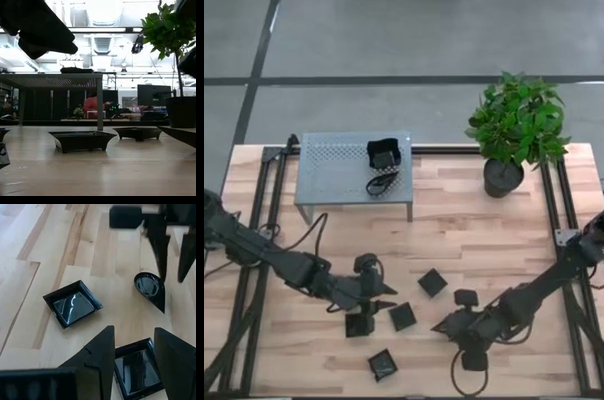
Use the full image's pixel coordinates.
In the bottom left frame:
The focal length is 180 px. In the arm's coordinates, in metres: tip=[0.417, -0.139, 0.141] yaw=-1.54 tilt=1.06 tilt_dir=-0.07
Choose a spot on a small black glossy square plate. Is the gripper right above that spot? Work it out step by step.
Small black glossy square plate: pixel (135, 369)
Spot straight below the gripper: (110, 390)
Offset right in the image ≈ 0.029 m
Offset up in the image ≈ 0.023 m
Image right, in the arm's axes = (cos(yaw), sin(yaw)) = (cos(-1.54), sin(-1.54)) = (0.031, -1.000)
Image up, in the arm's axes = (-sin(yaw), cos(yaw)) = (1.000, 0.031)
Move = offset right × image right + offset up × image up = 0.029 × (0.031, -1.000) + 0.023 × (1.000, 0.031) = (0.024, -0.028) m
Target = tip + move = (0.417, -0.139) + (0.024, -0.028) = (0.441, -0.167) m
Length of the move = √(0.024² + (-0.028)²) = 0.037 m
Lined up (within 0.02 m)? 0.037 ≥ 0.02, so no
